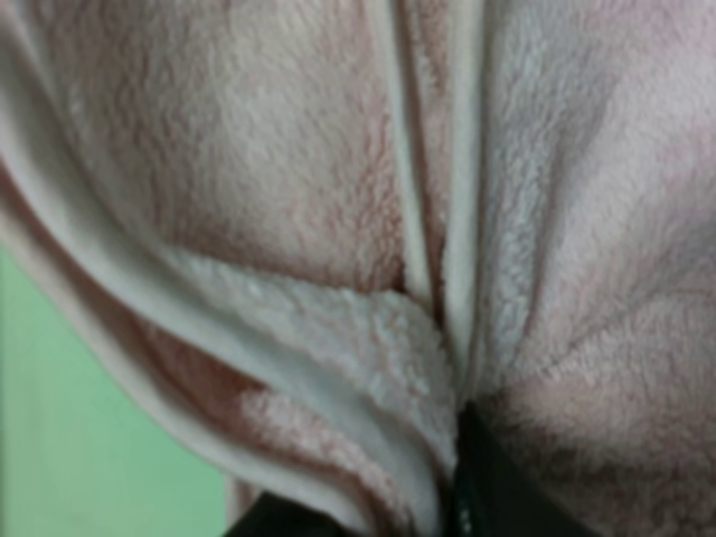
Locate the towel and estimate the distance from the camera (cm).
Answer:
column 281, row 201, 12 centimeters
